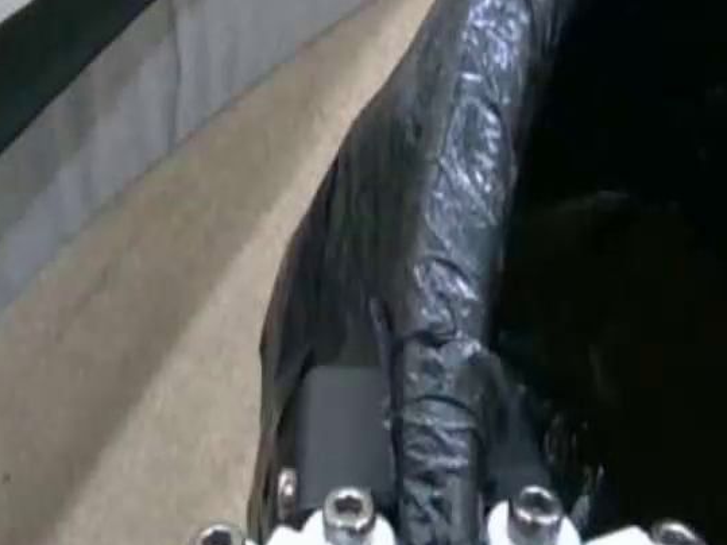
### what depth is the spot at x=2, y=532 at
453mm.

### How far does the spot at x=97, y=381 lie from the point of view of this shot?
526mm.

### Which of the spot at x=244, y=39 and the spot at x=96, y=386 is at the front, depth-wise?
The spot at x=96, y=386.

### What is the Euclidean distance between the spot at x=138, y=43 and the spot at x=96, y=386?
214mm.

